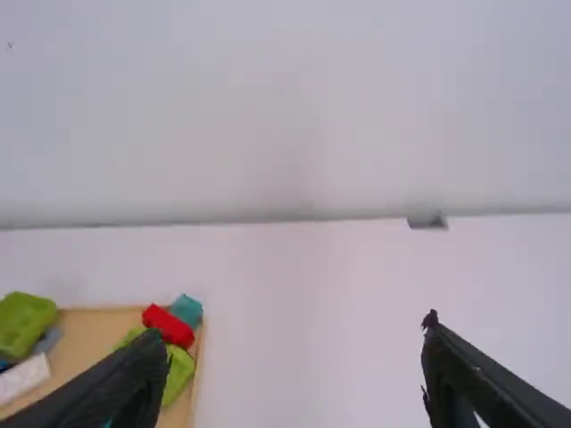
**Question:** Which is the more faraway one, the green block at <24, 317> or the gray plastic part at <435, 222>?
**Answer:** The gray plastic part is the farther one.

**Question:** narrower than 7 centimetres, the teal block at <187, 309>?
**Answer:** Yes

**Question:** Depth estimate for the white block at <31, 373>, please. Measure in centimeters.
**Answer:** I'd estimate 38.5 centimetres.

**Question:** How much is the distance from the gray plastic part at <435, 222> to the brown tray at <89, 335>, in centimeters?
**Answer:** roughly 55.3 centimetres

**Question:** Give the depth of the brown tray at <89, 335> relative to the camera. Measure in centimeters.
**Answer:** 43.1 centimetres or so.

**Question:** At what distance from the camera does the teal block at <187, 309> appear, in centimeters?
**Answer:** Roughly 42.8 centimetres.

